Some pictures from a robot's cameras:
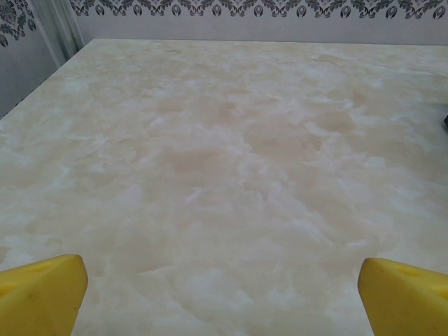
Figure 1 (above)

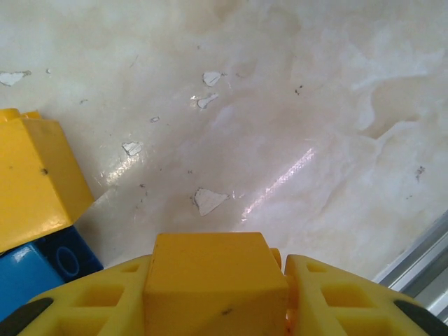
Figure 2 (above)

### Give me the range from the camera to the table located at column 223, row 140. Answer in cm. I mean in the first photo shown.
Looks like 25.7 centimetres.

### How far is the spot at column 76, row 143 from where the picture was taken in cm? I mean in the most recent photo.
11.8 centimetres.

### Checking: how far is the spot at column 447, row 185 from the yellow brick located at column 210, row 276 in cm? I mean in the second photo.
Straight line: 15.9 centimetres.

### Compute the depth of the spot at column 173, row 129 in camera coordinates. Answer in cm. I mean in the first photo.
That's 27.1 centimetres.

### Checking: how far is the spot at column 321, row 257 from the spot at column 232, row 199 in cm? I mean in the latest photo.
Close to 6.1 centimetres.

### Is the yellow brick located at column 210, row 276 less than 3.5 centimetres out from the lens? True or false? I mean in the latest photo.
False.

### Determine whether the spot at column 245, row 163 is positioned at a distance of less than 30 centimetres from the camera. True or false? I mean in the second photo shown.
True.

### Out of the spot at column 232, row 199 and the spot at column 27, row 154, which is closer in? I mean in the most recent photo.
The nearer one is the spot at column 27, row 154.

